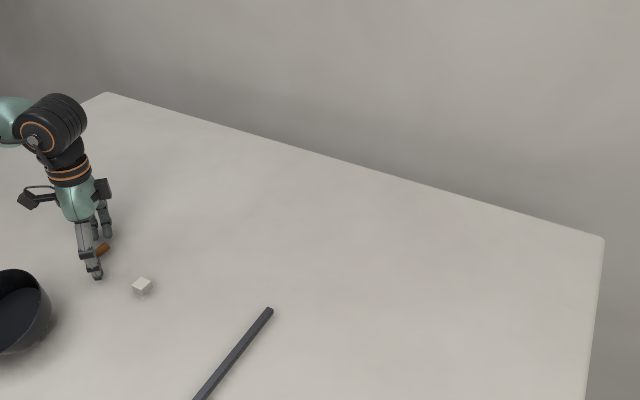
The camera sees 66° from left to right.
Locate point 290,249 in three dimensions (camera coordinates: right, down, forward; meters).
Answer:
(-0.051, 0.085, 0.843)

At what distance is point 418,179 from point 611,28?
50.1 centimetres

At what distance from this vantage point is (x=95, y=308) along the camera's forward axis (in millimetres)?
741

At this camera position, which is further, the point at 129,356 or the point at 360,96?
the point at 360,96

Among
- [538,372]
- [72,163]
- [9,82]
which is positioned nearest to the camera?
[538,372]

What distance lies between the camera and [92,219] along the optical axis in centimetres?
84.3

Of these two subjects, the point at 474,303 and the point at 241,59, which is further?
the point at 241,59

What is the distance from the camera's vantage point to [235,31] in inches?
47.84

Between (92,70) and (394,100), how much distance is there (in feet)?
3.391

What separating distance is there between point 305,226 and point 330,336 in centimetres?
24.4

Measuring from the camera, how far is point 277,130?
1327mm

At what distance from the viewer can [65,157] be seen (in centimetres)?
68.8

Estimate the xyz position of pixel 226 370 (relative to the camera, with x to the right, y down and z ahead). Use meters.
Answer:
(-0.124, 0.225, 0.649)

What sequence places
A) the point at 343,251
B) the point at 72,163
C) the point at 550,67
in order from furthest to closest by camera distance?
the point at 550,67 → the point at 343,251 → the point at 72,163

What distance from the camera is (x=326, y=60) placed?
113.3 centimetres

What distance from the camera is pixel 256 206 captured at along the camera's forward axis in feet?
3.074

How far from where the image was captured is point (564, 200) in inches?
40.77

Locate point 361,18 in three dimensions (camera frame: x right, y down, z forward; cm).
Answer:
(8.8, -38.3, 103.6)

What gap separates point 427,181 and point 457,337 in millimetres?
540

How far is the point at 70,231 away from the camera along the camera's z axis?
880mm

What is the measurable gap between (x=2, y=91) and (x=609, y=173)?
6.847ft

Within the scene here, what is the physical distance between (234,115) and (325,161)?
0.431m

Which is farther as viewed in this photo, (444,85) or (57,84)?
(57,84)
